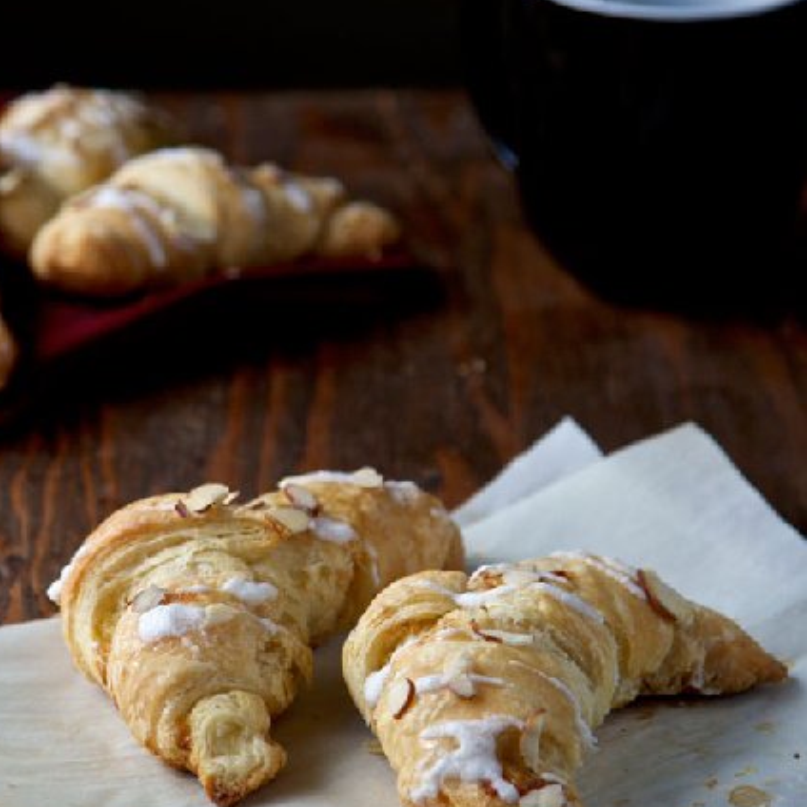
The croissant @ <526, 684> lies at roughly 70 cm from the camera.
